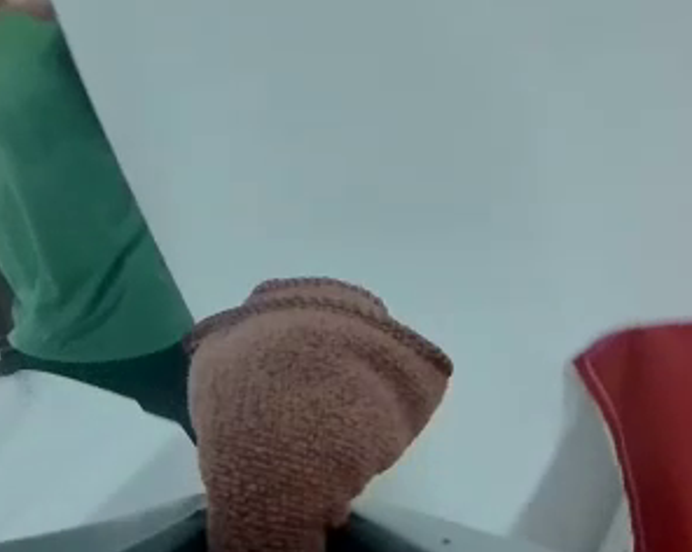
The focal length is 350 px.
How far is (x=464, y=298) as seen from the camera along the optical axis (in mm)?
284

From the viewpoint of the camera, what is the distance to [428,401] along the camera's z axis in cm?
10.2

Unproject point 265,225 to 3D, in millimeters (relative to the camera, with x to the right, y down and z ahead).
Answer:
(-74, -48, 321)

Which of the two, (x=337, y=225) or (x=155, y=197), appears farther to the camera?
(x=155, y=197)

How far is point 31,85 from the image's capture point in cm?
34.7

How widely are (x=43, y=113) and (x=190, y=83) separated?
287 mm

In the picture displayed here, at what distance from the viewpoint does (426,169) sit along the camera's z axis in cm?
25.7

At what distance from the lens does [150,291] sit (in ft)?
1.59

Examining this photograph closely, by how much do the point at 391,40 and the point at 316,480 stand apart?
0.868 feet

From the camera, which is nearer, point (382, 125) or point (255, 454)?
point (255, 454)

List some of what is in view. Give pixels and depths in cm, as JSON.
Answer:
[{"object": "cloth", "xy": [305, 384], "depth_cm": 8.2}]

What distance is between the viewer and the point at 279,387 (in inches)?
3.17

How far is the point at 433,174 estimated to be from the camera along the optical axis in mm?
257

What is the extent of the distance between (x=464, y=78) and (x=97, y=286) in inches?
20.28

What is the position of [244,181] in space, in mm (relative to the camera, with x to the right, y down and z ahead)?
(-90, -88, 310)

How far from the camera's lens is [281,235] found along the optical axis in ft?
1.05

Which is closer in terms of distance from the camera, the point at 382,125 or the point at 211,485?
the point at 211,485

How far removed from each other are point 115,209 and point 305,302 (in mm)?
487
